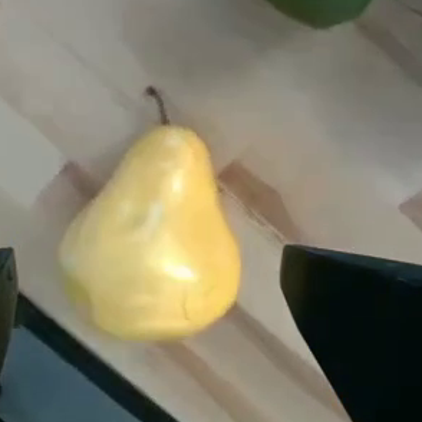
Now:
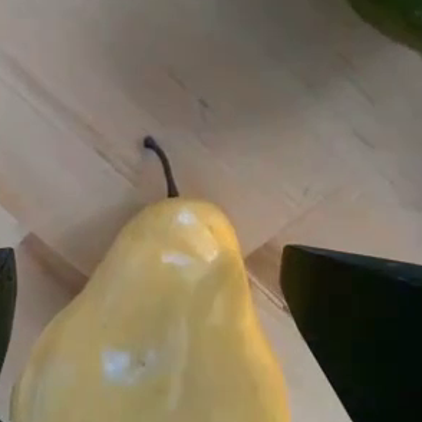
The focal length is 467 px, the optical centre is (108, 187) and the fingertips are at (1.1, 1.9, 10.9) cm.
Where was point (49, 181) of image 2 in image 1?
[83, 122]
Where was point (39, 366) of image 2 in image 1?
[70, 248]
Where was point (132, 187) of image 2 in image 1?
[139, 122]
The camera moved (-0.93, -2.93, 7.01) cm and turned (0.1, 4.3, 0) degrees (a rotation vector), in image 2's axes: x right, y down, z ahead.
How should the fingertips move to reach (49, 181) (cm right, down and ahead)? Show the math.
Same point in image 1: (83, 122)
Lens distortion: small
Without the rotation = (83, 122) rotated by (-0.1, -4.3, 0) degrees = (48, 122)
Disparity in y = 122 − 181 = -59 px
Pixels from centre = 122 − 187 = -65 px
Depth = (focal length × move down − pixels from centre × move ahead) ÷ disparity = (467 × (-2.93) − (-65) × 7.01) ÷ (-59) = (-1368.31 − (-455.65)) ÷ (-59) = -912.66 ÷ (-59) = 15.5 cm
Right of the camera = (x − centre x) × depth ÷ focal length = (49 − 108) × 15.5 ÷ 467 = -2.0 cm
Down from the camera = (y − centre y) × depth ÷ focal length = (181 − 187) × 15.5 ÷ 467 = -0.2 cm
Offset = (right, down, depth) − fingertips = (-2.0, -0.2, 15.5) − (1.1, 1.9, 10.9) = (-3.1, -2.1, 4.6) cm
If I closed now, would that point be between the fingertips? no
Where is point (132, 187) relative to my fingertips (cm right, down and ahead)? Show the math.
Same point in image 1: (139, 122)
Lens distortion: small
Without the rotation = (139, 122) rotated by (-0.1, -4.3, 0) degrees = (104, 123)
Disparity in y = 123 − 187 = -64 px
Pixels from centre = 123 − 187 = -64 px
Depth = (focal length × move down − pixels from centre × move ahead) ÷ disparity = (467 × (-2.93) − (-64) × 7.01) ÷ (-64) = (-1368.31 − (-448.64)) ÷ (-64) = -919.67 ÷ (-64) = 14.4 cm
Right of the camera = (x − centre x) × depth ÷ focal length = (132 − 108) × 14.4 ÷ 467 = 0.7 cm
Down from the camera = (y − centre y) × depth ÷ focal length = (187 − 187) × 14.4 ÷ 467 = 0.0 cm
Offset = (right, down, depth) − fingertips = (0.7, 0.0, 14.4) − (1.1, 1.9, 10.9) = (-0.4, -1.9, 3.5) cm
If I closed now, would that point be between the fingertips? no
